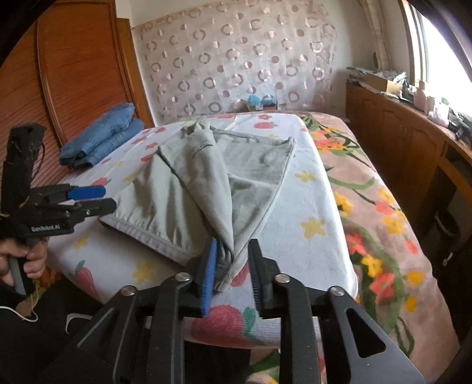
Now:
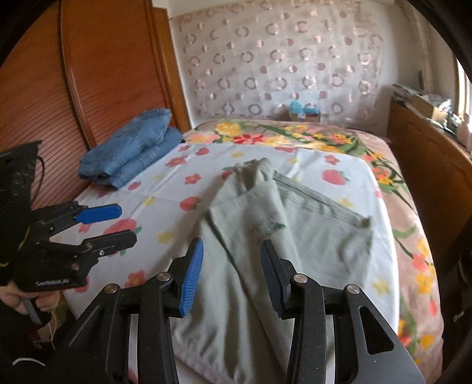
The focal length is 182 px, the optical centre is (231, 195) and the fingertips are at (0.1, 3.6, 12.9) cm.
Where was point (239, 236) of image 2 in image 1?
[179, 158]
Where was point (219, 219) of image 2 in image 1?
[165, 151]
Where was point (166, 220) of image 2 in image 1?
[130, 169]
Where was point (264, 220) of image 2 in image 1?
[198, 145]
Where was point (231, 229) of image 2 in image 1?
[174, 156]
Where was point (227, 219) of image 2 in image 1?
[172, 151]
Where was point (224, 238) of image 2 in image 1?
[169, 161]
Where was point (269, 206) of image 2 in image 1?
[202, 138]
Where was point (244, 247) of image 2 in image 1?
[183, 163]
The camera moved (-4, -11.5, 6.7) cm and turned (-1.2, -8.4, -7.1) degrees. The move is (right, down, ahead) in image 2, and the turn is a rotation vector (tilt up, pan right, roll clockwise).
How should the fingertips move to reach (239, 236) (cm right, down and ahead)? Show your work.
Same point in image 1: (179, 158)
Lens distortion: small
Corrected for the turn = (179, 158) rotated by (1.2, 8.4, 7.1) degrees = (212, 151)
Shift in y = 151 − 236 = -85 px
Pixels from centre = 151 − 195 = -44 px
Depth = (focal length × move down − pixels from centre × move ahead) / shift = (182 × (-11.5) − (-44) × 6.7) / (-85) = (-2093 − (-294.8)) / (-85) = -1798.2 / (-85) = 21.2 cm
Right of the camera = (x − centre x) × depth / focal length = (239 − 231) × 21.2 / 182 = 0.9 cm
Down from the camera = (y − centre y) × depth / focal length = (236 − 195) × 21.2 / 182 = 4.8 cm
Offset = (right, down, depth) − fingertips = (0.9, 4.8, 21.2) − (0.1, 3.6, 12.9) = (0.8, 1.2, 8.3) cm
If I closed now, would that point be between the fingertips? no
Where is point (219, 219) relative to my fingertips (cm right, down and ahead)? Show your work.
Same point in image 1: (165, 151)
Lens distortion: small
Corrected for the turn = (165, 151) rotated by (1.2, 8.4, 7.1) degrees = (199, 143)
Shift in y = 143 − 219 = -76 px
Pixels from centre = 143 − 195 = -52 px
Depth = (focal length × move down − pixels from centre × move ahead) / shift = (182 × (-11.5) − (-52) × 6.7) / (-76) = (-2093 − (-348.4)) / (-76) = -1744.6 / (-76) = 23.0 cm
Right of the camera ≈ -1.6 cm
Down from the camera ≈ 2.9 cm
Offset = (right, down, depth) − fingertips = (-1.6, 2.9, 23.0) − (0.1, 3.6, 12.9) = (-1.7, -0.7, 10.1) cm
If I closed now, would that point be between the fingertips? no
